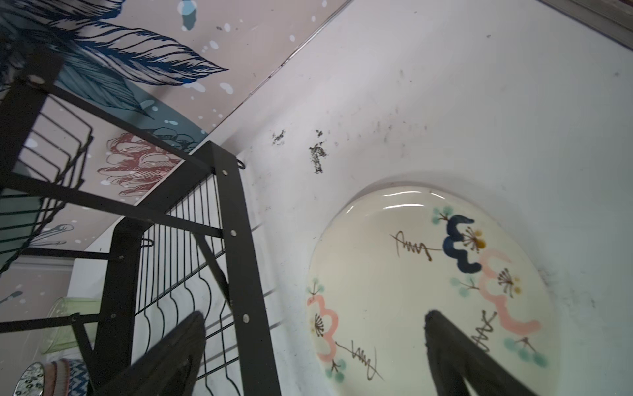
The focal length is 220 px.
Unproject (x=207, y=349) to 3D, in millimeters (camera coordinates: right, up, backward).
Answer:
(-142, -190, -291)

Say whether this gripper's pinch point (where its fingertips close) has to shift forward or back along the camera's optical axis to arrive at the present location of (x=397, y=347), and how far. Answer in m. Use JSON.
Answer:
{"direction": "forward", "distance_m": 0.104}

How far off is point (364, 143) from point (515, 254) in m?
0.18

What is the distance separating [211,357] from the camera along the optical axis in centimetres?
28.3

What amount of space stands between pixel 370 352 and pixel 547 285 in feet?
0.49

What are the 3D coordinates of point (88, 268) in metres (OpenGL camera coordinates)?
(-0.622, -0.190, -0.607)

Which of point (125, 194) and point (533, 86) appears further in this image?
point (125, 194)

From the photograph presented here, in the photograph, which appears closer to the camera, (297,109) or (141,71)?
(297,109)

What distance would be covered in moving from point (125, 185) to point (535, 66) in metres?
0.80

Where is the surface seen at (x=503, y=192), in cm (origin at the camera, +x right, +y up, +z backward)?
(16.8, 0.2, -19.9)

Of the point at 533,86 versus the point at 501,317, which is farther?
the point at 533,86

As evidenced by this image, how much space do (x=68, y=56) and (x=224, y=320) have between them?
46.6cm

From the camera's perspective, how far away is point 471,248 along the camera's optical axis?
0.620 feet

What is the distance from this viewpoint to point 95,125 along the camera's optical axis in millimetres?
449

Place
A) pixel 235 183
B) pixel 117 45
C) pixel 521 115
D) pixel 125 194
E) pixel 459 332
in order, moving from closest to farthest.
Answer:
pixel 459 332 < pixel 521 115 < pixel 235 183 < pixel 117 45 < pixel 125 194

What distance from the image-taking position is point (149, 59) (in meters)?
0.39

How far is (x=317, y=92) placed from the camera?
1.173 feet

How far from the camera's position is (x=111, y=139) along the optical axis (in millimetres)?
478

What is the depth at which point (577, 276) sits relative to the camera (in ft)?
0.53

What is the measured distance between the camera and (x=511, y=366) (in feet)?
0.51

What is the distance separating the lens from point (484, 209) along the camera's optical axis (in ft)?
0.66

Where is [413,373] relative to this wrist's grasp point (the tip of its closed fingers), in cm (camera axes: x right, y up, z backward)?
(8.4, -9.1, -9.3)

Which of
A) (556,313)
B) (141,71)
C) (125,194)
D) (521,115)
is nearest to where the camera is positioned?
(556,313)

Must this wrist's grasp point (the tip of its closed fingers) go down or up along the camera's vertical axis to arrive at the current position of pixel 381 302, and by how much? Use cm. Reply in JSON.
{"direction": "down", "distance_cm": 4.7}

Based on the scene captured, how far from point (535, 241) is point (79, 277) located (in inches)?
38.02

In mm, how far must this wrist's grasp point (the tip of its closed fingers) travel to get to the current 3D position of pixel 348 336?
152

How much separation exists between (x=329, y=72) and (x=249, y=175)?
0.680ft
